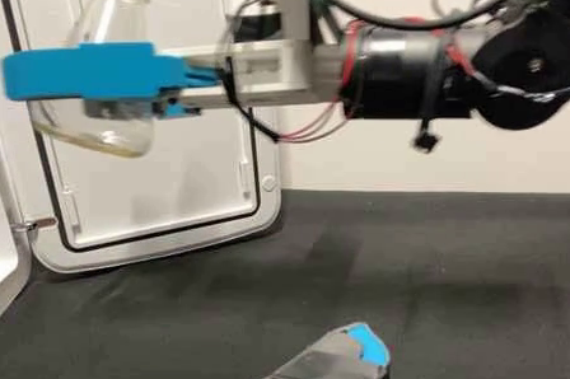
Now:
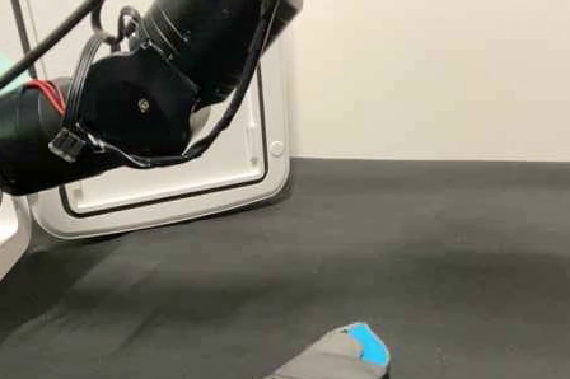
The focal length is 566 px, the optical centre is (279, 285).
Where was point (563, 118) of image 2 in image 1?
[542, 150]
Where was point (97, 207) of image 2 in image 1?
[95, 242]
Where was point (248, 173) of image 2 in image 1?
[241, 207]
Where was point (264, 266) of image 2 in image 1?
[256, 296]
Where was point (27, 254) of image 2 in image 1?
[27, 288]
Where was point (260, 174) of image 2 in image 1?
[252, 208]
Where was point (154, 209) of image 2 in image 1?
[150, 243]
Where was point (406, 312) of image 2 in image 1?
[392, 340]
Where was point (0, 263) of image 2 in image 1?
[1, 298]
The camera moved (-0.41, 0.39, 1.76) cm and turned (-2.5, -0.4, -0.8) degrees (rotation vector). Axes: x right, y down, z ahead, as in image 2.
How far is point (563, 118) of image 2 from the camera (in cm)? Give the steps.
Match in image 1: (542, 150)
Lens distortion: too large to triangulate
Estimated depth ≈ 66.6 cm
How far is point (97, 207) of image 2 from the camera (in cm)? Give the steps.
Match in image 1: (95, 242)
Lens distortion: small
Corrected for the turn = (95, 242) rotated by (2.5, 0.4, 0.8) degrees = (99, 215)
Parallax in y = 215 − 207 = 8 px, too small to triangulate
Estimated depth ≈ 55.3 cm
